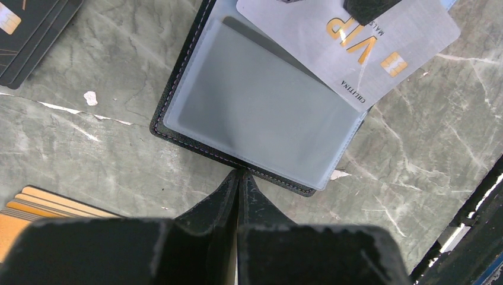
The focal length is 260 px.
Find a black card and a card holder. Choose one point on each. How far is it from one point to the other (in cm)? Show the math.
Black card: at (23, 13), depth: about 9.9 cm
Card holder: at (248, 111), depth: about 12.6 cm
Offset in the image plane: about 9.4 cm
Depth offset = 12.6 - 9.9 = 2.7 cm
Total distance = sqrt(offset in the image plane^2 + depth offset^2) = sqrt(9.4^2 + 2.7^2) = 9.8 cm
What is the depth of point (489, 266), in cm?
22.4
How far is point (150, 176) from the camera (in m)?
0.14
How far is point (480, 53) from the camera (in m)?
0.14
